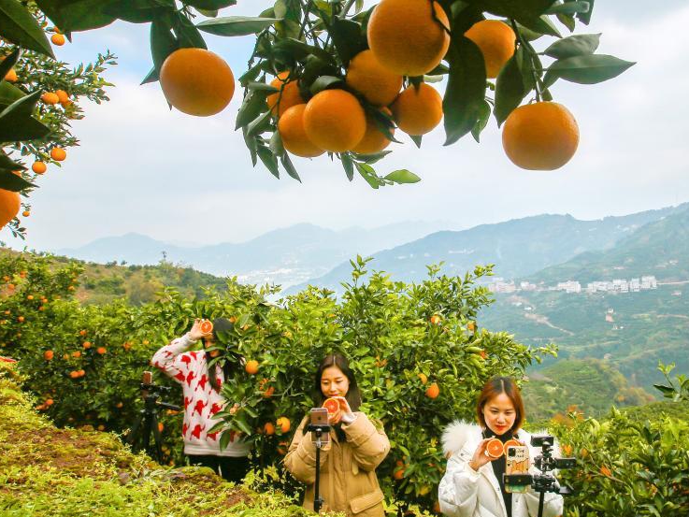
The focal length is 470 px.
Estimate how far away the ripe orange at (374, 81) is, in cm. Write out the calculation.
Endpoints: (351, 61), (396, 97)
Real size ≈ 5.9 cm
Size in the image = sqrt((396 - 351)^2 + (97 - 61)^2) = 58 px
Distance from the camera = focal length * real size / size in the image = 470 * 5.9 / 58 = 47.8 cm
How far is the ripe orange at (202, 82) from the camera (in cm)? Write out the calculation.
Endpoints: (159, 81), (235, 81)
Real size ≈ 8.4 cm
Size in the image = 235 - 159 = 76 px
Distance from the camera = focal length * real size / size in the image = 470 * 8.4 / 76 = 51.9 cm
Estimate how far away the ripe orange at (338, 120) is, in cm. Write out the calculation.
Endpoints: (303, 123), (366, 123)
Real size ≈ 6.3 cm
Size in the image = 366 - 303 = 63 px
Distance from the camera = focal length * real size / size in the image = 470 * 6.3 / 63 = 47.0 cm
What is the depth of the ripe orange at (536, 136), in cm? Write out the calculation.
Endpoints: (501, 136), (579, 136)
Real size ≈ 6.9 cm
Size in the image = 579 - 501 = 78 px
Distance from the camera = focal length * real size / size in the image = 470 * 6.9 / 78 = 41.6 cm
